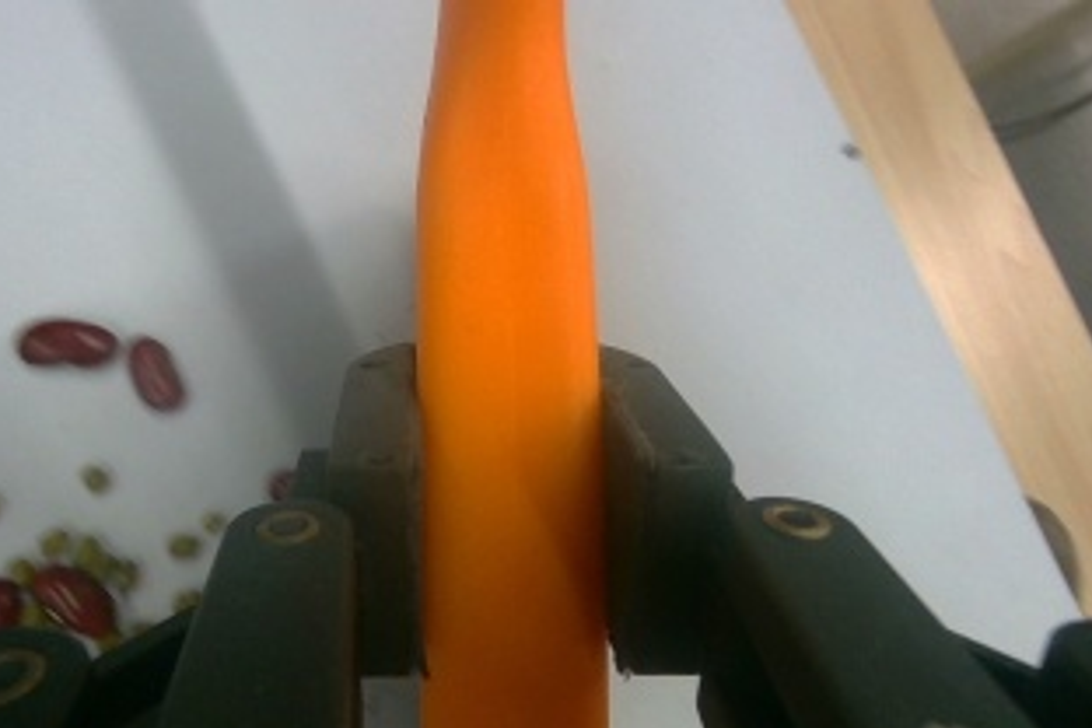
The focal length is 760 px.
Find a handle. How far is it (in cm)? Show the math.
Position in the image: (505, 264)
Edge pixels: (425, 421), (600, 418)
Apparent span = √((600 - 425)² + (421 - 418)²) = 175 px
Actual span ≈ 1.8 cm
Distance = focal length × actual span / apparent span = 760 × 1.8 / 175 = 7.8 cm
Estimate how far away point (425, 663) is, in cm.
7.9
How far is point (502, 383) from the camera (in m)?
0.08
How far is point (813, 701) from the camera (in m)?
0.05
